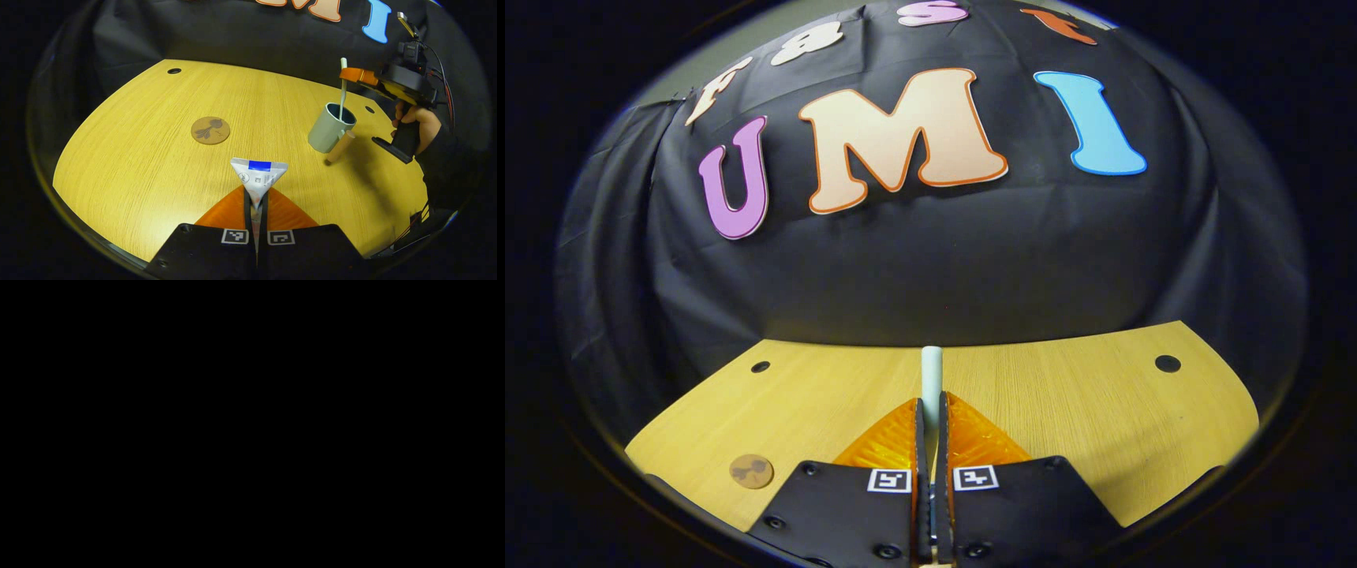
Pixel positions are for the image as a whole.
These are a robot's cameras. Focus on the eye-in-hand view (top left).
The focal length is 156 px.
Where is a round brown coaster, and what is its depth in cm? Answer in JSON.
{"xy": [210, 130], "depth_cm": 31.5}
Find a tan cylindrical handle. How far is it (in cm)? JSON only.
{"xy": [340, 147], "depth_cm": 25.2}
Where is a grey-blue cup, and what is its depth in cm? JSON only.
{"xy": [330, 127], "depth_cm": 28.0}
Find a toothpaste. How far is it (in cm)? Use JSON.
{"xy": [259, 177], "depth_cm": 12.7}
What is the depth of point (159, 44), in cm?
48.5
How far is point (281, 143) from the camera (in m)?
0.329
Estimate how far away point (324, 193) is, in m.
0.248
